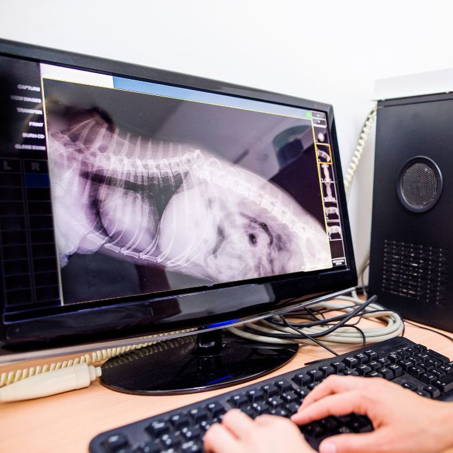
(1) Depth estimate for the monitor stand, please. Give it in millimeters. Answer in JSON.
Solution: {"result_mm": 697}
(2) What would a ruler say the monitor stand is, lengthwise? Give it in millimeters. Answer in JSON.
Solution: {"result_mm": 220}
